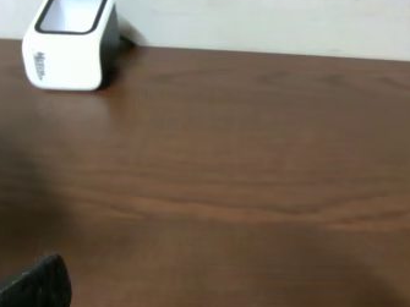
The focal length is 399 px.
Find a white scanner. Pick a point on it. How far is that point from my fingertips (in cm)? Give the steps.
Where the fingertips would meet: at (262, 287), depth: about 9.5 cm
White scanner: at (70, 41), depth: about 43.6 cm
Ahead = object depth - fingertip depth = 43.6 - 9.5 = 34.1 cm
Right of the fingertips: about -21.2 cm
Down from the fingertips: about -14.6 cm
Total distance = sqrt(ahead^2 + right^2 + down^2) = sqrt(34.1^2 + (-21.2)^2 + (-14.6)^2) = 42.7 cm
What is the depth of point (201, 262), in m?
0.280
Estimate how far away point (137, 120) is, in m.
0.424
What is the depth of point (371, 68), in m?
0.553
